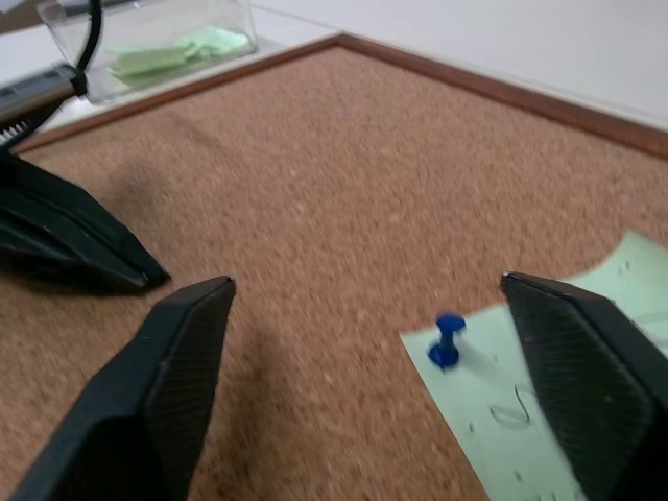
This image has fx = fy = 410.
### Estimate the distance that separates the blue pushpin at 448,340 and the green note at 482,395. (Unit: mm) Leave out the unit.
14

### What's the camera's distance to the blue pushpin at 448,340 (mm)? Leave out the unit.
98

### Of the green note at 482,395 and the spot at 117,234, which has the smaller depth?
green note at 482,395

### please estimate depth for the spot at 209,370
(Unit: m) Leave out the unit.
0.083

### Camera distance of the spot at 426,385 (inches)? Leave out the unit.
3.8

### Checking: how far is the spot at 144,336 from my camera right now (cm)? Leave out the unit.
7.0

